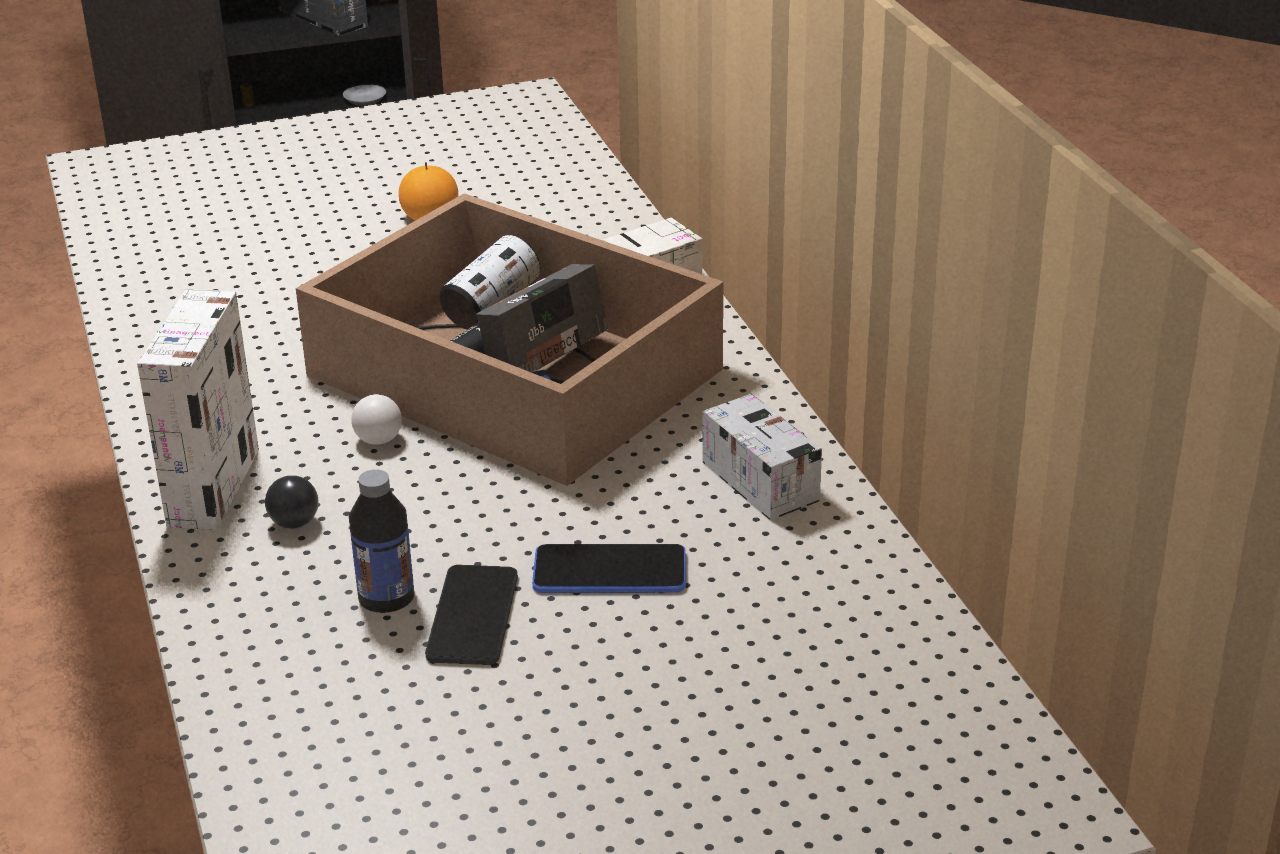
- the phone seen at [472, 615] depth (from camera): 6.6 feet
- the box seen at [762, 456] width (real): 0.3 feet
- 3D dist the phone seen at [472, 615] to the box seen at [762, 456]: 1.2 feet
